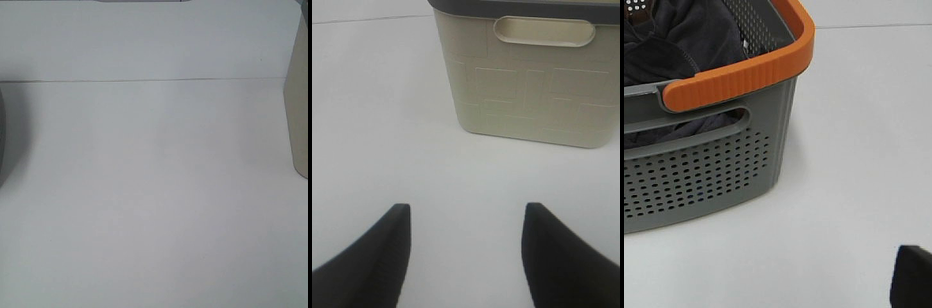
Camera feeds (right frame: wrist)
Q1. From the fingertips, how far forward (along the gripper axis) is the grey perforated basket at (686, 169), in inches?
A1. 9.2 inches.

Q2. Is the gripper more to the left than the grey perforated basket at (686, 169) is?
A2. No.

